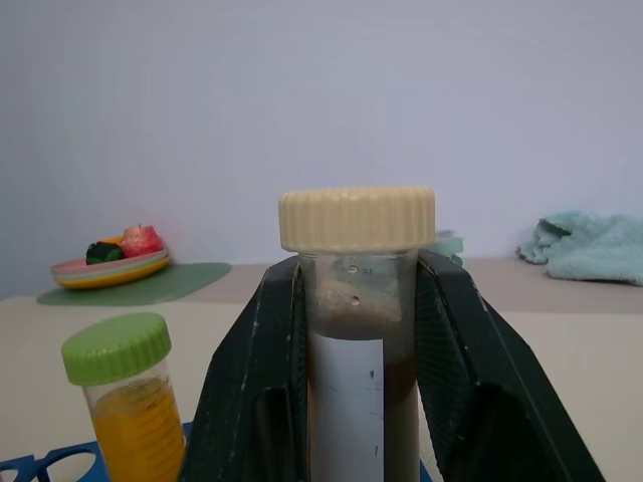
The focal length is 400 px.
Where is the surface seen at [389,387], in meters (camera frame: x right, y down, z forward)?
(0.015, 0.031, 0.082)

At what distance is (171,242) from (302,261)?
765mm

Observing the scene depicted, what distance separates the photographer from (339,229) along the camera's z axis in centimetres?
7.6

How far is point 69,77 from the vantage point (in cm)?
78.5

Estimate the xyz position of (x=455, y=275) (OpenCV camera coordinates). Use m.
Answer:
(0.027, 0.007, 0.078)

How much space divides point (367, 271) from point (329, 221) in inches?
0.50

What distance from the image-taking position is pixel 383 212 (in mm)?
75

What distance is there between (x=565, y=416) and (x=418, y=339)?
0.030 m

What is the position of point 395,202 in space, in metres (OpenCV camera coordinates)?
(0.015, -0.007, 0.075)

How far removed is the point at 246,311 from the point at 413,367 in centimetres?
3.8

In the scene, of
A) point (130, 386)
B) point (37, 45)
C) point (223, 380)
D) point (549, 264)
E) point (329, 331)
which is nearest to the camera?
point (223, 380)

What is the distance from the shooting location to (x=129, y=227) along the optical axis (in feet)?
2.694

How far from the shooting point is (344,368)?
0.266 feet

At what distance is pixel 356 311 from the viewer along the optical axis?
8.1 centimetres

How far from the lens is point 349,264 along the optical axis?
7.9 centimetres

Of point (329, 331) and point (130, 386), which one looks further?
point (130, 386)

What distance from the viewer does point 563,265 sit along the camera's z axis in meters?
0.438

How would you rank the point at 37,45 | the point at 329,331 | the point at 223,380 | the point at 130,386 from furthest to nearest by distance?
1. the point at 37,45
2. the point at 130,386
3. the point at 329,331
4. the point at 223,380

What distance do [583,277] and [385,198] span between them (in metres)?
0.448

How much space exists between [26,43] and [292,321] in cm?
103.0

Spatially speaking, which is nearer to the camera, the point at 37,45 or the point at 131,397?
the point at 131,397

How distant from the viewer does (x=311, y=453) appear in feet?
0.280

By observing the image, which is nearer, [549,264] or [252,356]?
[252,356]
